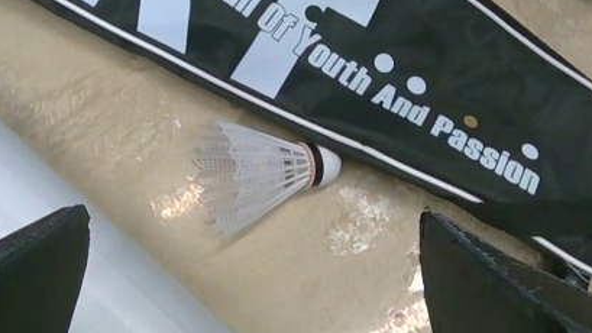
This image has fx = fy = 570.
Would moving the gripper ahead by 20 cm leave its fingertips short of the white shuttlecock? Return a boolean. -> False
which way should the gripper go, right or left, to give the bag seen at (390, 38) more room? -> Left
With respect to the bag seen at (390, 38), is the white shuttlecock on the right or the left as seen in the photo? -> Left
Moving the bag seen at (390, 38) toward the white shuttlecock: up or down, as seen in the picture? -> Down
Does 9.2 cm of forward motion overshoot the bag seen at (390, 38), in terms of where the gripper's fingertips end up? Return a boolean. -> False
